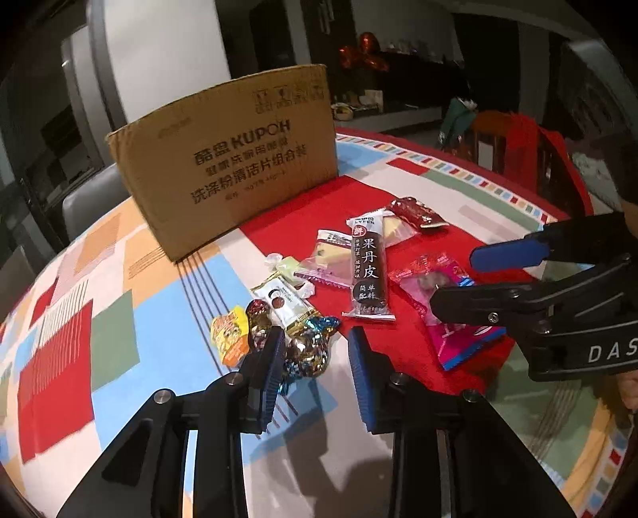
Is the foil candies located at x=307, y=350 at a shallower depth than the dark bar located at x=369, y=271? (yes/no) Yes.
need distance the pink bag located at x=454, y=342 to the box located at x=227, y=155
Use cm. It comes to 23.5 centimeters.
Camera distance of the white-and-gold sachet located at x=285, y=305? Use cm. That's 16.4 centimeters.
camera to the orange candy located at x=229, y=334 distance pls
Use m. Its depth is about 0.141 meters.
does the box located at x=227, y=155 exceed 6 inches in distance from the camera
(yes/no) Yes.
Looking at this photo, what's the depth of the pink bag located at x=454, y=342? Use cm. About 11.9 centimeters.
